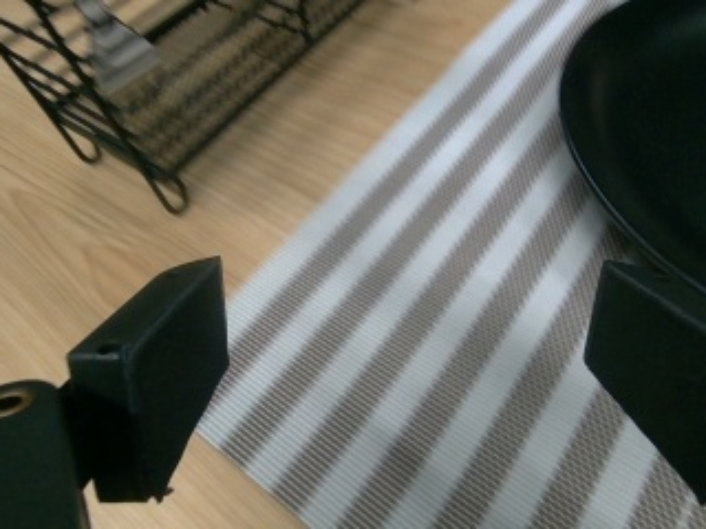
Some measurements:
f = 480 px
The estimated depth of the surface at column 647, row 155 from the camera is 0.197 meters.
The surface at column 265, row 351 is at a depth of 0.176 meters.
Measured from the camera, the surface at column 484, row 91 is 0.241 meters away.
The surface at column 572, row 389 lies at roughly 0.159 meters from the camera.
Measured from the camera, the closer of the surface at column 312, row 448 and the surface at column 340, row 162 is the surface at column 312, row 448.
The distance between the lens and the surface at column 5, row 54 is 0.185 meters.
